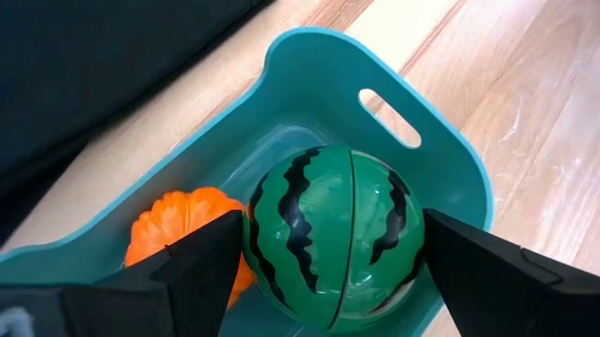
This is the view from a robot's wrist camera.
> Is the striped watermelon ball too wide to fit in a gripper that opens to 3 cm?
yes
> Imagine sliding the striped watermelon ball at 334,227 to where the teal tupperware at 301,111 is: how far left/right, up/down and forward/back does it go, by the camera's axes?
0.9 cm left, 4.6 cm up and 7.5 cm forward
